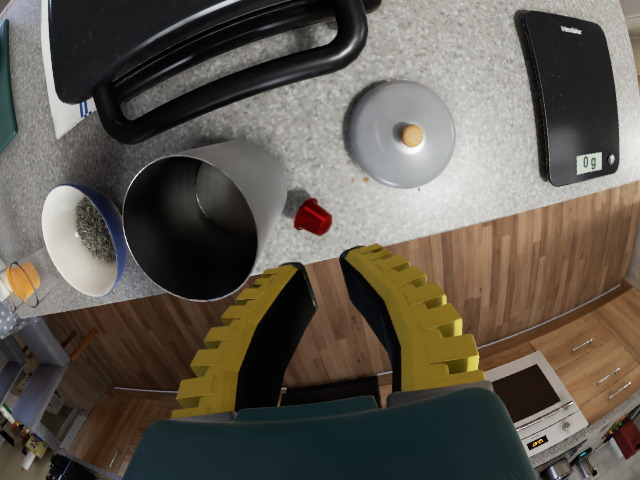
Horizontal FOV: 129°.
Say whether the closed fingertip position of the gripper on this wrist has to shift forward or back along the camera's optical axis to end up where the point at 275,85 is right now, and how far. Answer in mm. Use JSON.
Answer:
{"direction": "forward", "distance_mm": 38}

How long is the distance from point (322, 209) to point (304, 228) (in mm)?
25

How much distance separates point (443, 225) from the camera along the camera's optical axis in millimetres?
308

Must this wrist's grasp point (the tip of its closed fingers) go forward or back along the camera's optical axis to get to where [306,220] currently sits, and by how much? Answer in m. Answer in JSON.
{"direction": "forward", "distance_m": 0.125}

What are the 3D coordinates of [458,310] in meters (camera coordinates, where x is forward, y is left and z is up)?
(1.452, -0.785, -0.399)

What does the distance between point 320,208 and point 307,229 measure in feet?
0.077

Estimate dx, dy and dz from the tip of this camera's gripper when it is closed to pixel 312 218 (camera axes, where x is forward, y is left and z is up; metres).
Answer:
(0.123, 0.011, 0.041)

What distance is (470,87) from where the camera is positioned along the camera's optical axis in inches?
9.66

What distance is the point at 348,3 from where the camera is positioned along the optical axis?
14.4 cm

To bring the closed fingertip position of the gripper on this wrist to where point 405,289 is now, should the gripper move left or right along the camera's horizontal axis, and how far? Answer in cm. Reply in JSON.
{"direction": "right", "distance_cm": 2.5}

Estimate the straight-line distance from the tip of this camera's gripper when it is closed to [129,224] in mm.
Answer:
155

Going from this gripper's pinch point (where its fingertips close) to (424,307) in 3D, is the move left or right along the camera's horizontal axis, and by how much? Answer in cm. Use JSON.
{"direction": "right", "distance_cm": 2.8}

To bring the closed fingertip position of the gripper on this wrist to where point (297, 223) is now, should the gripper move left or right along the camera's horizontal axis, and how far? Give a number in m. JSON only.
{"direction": "left", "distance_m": 0.025}

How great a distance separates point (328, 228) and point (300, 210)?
0.106 ft

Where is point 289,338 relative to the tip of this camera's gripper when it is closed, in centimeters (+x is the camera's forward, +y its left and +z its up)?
(-2.4, 1.7, -2.0)

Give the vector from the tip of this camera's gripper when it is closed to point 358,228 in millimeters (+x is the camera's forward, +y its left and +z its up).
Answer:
(173, -38, 34)

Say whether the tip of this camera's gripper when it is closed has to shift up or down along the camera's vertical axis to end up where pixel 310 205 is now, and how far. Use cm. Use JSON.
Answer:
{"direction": "up", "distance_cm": 5.4}

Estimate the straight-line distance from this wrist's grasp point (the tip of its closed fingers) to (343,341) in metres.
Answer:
1.517

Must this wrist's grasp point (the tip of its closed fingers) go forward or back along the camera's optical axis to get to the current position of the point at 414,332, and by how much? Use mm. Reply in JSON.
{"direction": "back", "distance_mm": 66}

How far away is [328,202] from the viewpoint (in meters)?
0.302
